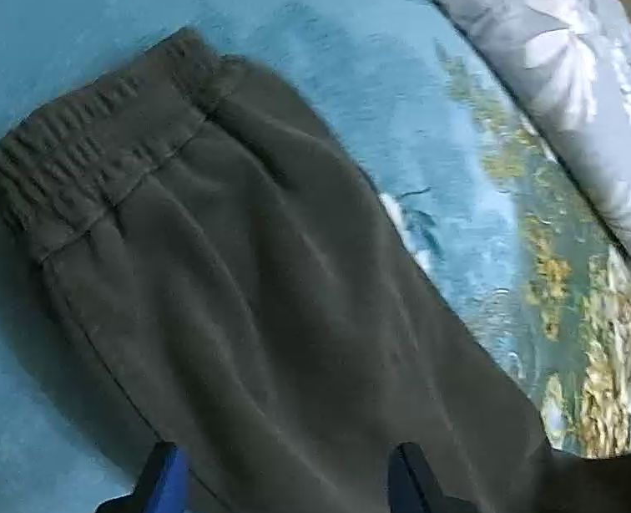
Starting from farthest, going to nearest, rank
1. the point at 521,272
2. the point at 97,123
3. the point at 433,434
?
the point at 521,272 → the point at 433,434 → the point at 97,123

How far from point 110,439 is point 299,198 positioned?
13.8cm

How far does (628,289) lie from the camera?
2.531ft

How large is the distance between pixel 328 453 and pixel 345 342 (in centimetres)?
5.7

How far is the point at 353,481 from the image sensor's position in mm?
245

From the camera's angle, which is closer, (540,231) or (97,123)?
(97,123)

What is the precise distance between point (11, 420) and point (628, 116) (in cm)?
88.5

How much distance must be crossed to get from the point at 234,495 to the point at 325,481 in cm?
4.8

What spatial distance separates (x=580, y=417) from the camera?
551mm

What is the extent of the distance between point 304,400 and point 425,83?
29.0 cm

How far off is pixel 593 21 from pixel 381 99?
23.93 inches

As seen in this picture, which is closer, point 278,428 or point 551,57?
point 278,428

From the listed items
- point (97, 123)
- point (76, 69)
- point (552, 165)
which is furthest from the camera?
point (552, 165)

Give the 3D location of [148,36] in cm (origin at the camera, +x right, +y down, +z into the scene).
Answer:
(-8.5, -11.9, 24.3)

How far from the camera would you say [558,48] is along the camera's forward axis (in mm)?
484

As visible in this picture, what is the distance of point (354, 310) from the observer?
0.814 feet

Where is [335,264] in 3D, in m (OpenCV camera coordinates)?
(0.010, 0.004, 0.247)

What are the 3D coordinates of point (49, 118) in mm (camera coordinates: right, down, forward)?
(-99, -55, 171)

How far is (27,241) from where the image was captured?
0.529ft

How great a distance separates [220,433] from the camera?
199 millimetres

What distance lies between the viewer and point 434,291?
1.149 feet

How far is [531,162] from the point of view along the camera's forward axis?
53.2cm

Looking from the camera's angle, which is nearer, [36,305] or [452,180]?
[36,305]
